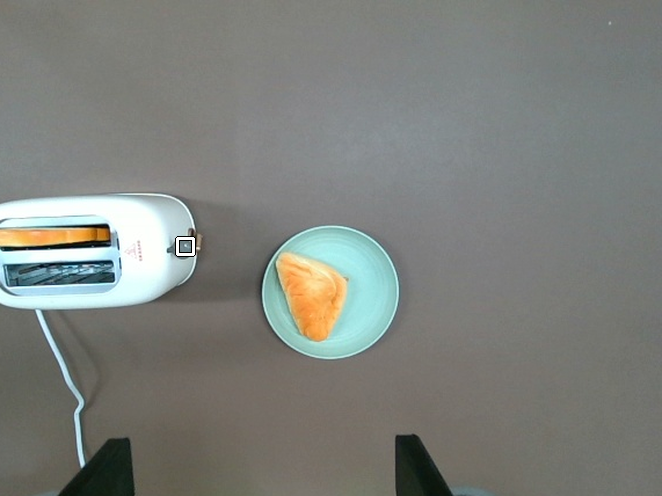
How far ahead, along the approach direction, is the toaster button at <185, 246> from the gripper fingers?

38 cm.

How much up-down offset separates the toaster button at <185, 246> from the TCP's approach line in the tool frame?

4 cm up.

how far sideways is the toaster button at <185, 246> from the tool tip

12 cm to the left.

